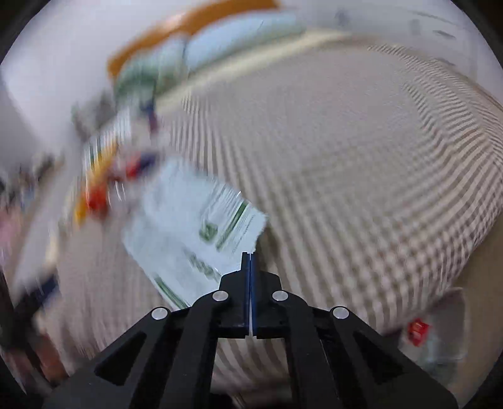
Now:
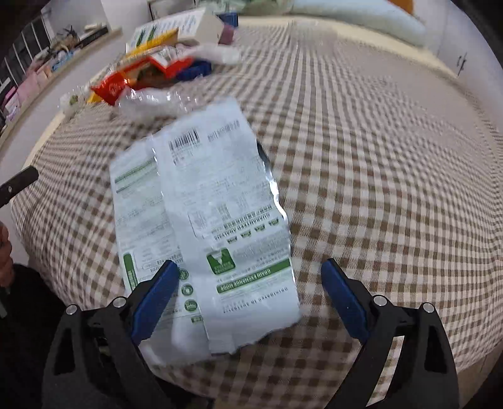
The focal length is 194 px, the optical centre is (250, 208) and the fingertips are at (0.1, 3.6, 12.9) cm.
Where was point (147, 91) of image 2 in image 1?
[121, 186]
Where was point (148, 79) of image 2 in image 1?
[115, 181]
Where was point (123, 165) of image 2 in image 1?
[132, 235]
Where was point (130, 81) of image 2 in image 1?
[104, 186]
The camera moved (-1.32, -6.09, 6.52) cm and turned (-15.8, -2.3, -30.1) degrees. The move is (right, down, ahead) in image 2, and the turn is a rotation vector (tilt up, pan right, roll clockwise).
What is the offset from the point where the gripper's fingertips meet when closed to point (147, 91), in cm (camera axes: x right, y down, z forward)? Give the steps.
Same point in image 1: (121, 186)
Lens distortion: too large to triangulate
Estimated depth ≈ 13.8 cm
Right of the camera ≈ -9.6 cm
Down from the camera ≈ -10.9 cm
From the fingertips = (right, down, depth) - fingertips = (-9.6, -10.9, 13.8) - (0.1, 3.6, 12.9) = (-9.7, -14.5, 0.9) cm
If I closed now, would that point be between the fingertips? no
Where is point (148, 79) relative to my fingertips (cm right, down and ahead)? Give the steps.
Same point in image 1: (115, 181)
Lens distortion: too large to triangulate
Estimated depth ≈ 18.7 cm
Right of the camera ≈ -13.4 cm
Down from the camera ≈ -17.1 cm
From the fingertips = (right, down, depth) - fingertips = (-13.4, -17.1, 18.7) - (0.1, 3.6, 12.9) = (-13.5, -20.7, 5.8) cm
If I closed now, would that point be between the fingertips? no
